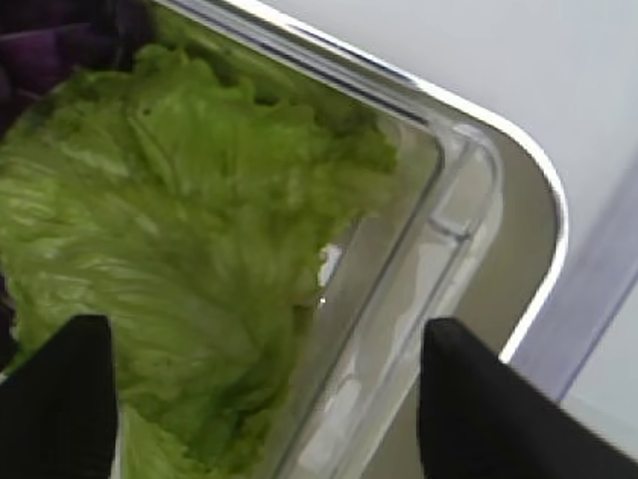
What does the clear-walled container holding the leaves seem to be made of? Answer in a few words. Clear plastic
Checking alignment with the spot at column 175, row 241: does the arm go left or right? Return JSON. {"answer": "left"}
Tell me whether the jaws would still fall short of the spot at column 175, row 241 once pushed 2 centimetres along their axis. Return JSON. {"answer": true}
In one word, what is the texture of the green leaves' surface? Wrinkled
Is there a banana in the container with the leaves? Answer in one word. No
